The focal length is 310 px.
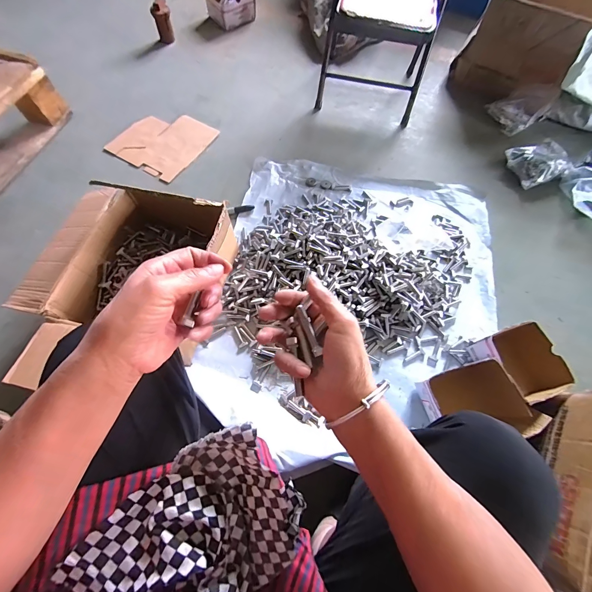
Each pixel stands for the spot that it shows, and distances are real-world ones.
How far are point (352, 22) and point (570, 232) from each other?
2.842 ft

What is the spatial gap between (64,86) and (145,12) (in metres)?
0.495

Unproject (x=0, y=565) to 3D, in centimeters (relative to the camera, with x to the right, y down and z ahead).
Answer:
(-20.6, 18.8, 21.9)

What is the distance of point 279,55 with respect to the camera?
125.6 centimetres

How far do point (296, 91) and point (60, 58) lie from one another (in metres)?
0.821

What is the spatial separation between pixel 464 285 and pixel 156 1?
1.444 metres

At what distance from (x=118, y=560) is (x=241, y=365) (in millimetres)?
462

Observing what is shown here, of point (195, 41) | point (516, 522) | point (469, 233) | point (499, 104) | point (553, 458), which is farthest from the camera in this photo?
point (195, 41)

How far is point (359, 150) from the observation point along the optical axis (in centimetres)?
103.2

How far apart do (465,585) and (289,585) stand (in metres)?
0.159

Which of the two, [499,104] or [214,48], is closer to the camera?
[499,104]

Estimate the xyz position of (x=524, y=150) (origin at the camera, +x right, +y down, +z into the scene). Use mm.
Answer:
(692, -438, 948)

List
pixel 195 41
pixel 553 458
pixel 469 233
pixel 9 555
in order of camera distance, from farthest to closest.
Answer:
pixel 195 41
pixel 469 233
pixel 553 458
pixel 9 555

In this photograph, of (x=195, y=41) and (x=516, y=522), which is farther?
(x=195, y=41)

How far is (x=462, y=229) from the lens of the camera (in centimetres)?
89.4

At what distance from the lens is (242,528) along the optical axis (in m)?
0.291

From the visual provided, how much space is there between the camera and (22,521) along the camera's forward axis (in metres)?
0.221

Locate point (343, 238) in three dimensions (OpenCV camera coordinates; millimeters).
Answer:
(119, -144, 782)

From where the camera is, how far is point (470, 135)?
3.622 feet

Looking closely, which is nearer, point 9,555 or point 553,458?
point 9,555

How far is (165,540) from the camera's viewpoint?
25.3 cm

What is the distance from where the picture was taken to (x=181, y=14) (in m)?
1.298

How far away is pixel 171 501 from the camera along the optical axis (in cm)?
26.6
